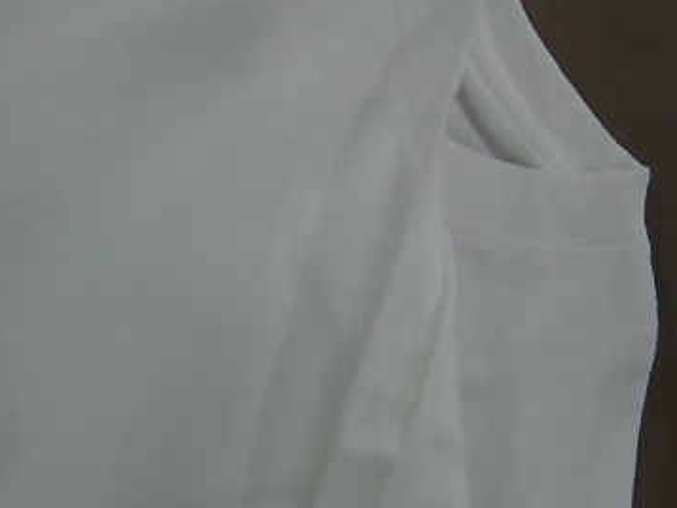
**I'd like to know which is nearer the camera: the point at <558, 141> or the point at <107, 188>.**
The point at <107, 188>

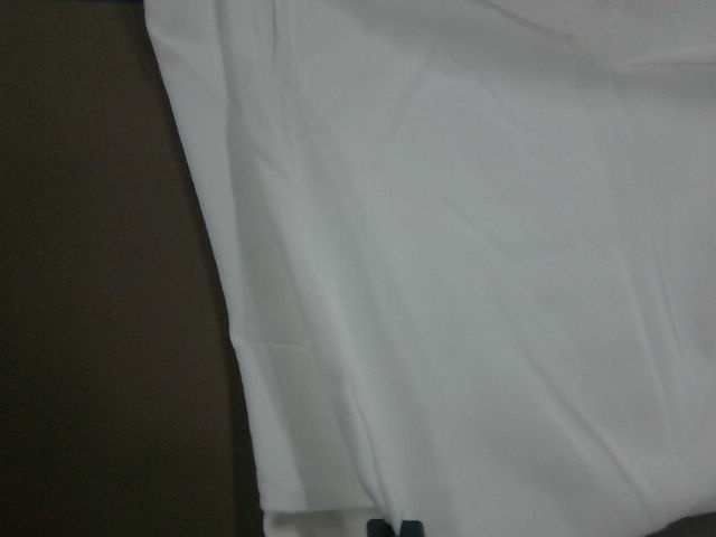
**I'd like to know which is nearer the camera: the point at <681, 192> or the point at <10, 440>.**
The point at <10, 440>

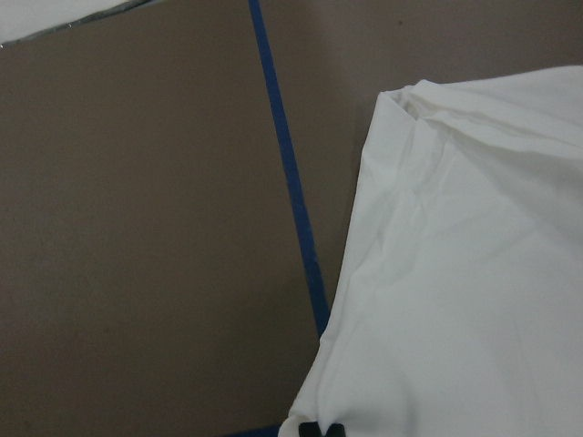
**I'd like to know which is nearer the camera: the point at <86, 388> or the point at <165, 66>.**
The point at <86, 388>

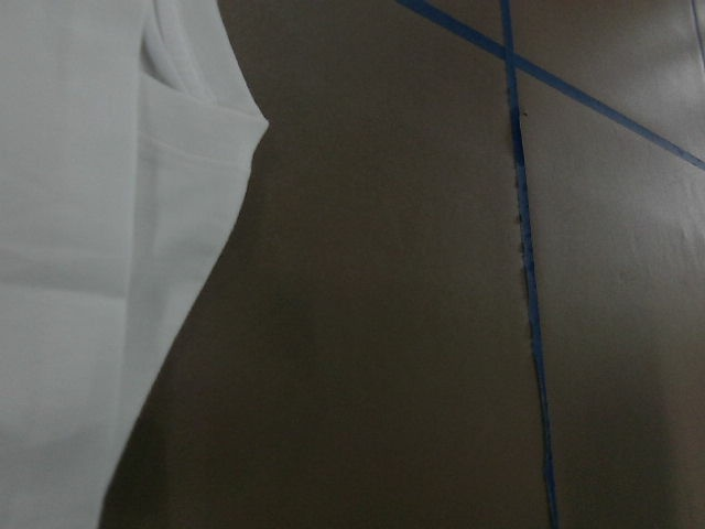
**I'd like to know which is nearer the camera: the point at <305, 414> or the point at <512, 128>.**
The point at <305, 414>

